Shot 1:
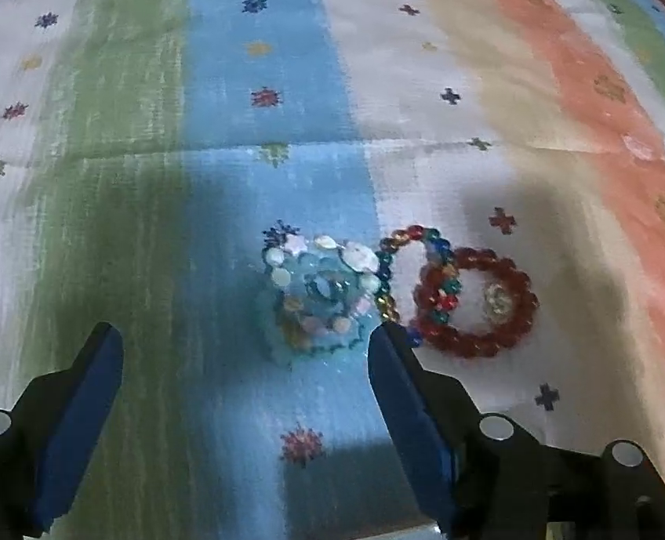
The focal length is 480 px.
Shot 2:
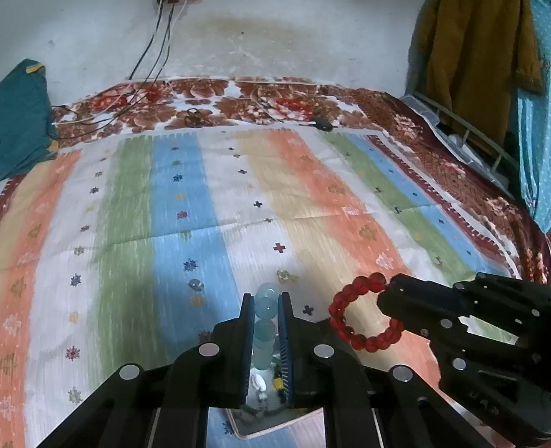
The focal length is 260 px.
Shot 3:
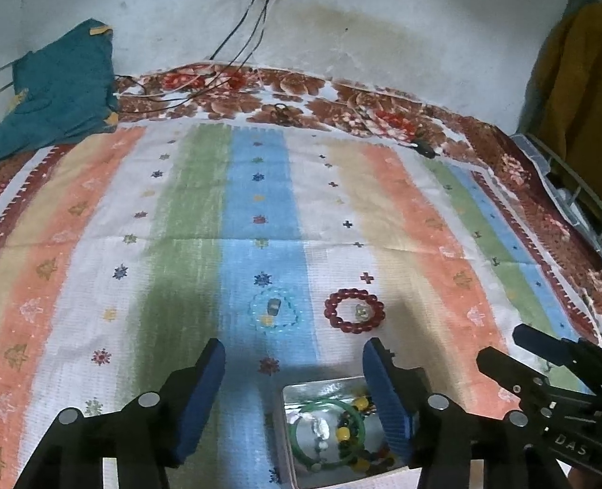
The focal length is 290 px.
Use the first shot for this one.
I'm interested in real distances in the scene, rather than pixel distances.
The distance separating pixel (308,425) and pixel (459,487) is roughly 0.17 m.
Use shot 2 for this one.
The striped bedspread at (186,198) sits 0.47 m from the camera.
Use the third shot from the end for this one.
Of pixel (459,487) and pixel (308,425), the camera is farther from pixel (308,425).
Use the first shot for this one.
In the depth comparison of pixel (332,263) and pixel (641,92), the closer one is pixel (332,263).
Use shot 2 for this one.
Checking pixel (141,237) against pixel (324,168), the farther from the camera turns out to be pixel (324,168).
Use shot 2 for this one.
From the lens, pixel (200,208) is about 0.45 m away.
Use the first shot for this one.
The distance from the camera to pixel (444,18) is 0.40 m.
